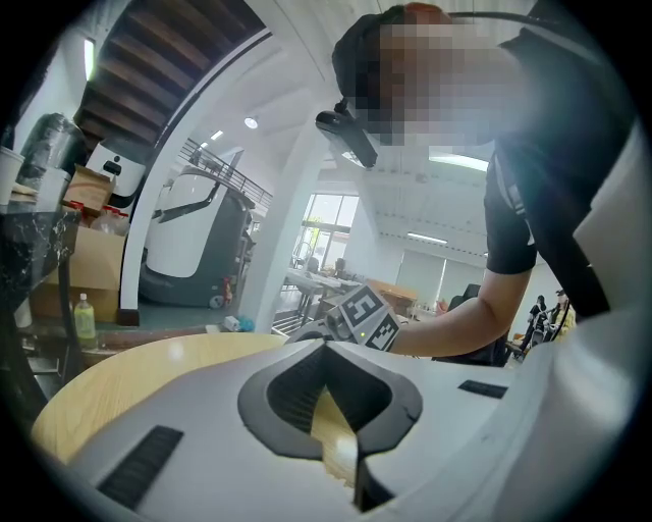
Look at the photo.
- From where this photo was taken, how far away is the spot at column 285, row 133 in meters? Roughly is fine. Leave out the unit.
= 4.50
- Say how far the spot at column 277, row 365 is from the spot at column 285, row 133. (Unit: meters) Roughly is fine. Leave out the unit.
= 6.61
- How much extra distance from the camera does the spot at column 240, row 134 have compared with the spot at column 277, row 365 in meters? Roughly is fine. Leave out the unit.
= 4.49
